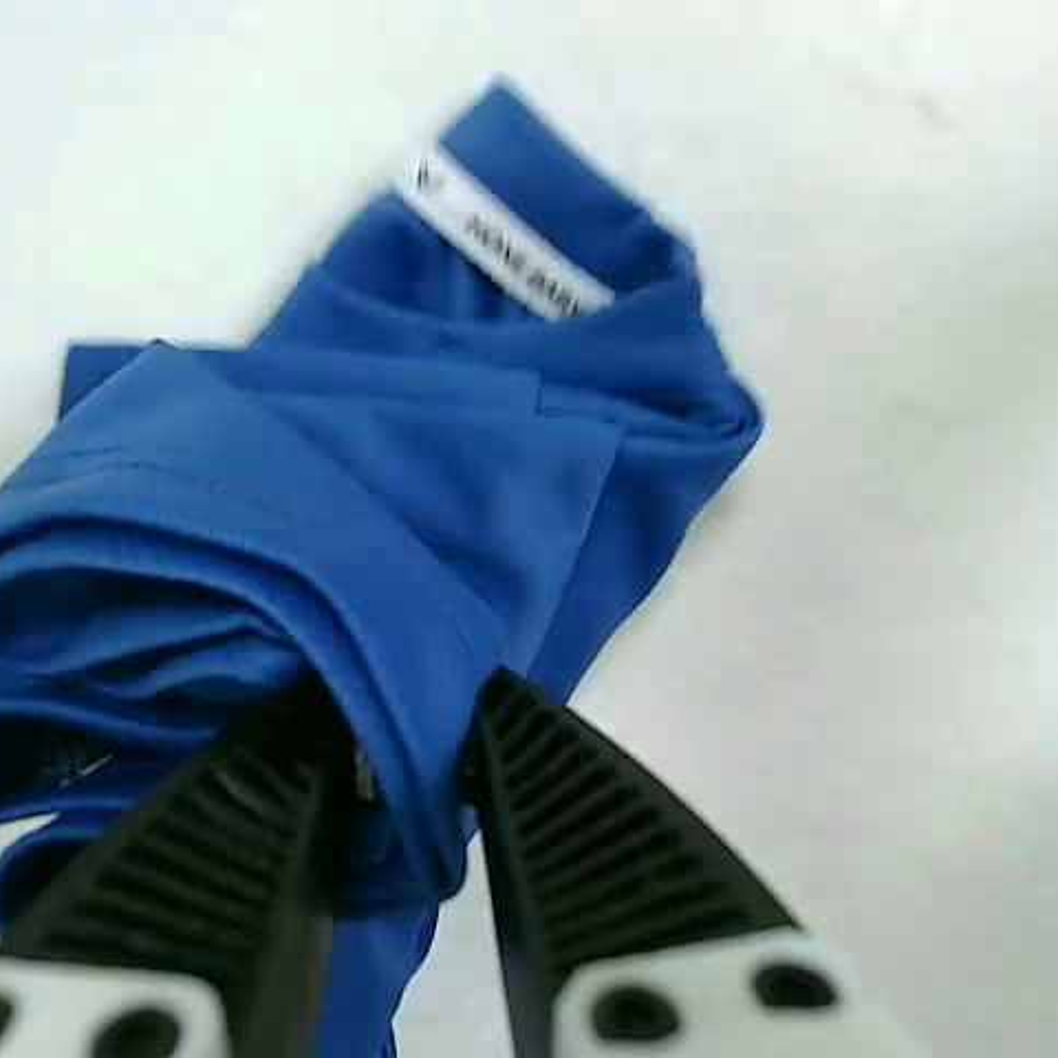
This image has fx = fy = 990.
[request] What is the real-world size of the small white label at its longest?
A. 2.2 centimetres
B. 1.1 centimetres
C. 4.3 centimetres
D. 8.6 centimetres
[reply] C
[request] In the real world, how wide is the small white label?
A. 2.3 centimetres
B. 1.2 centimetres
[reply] B
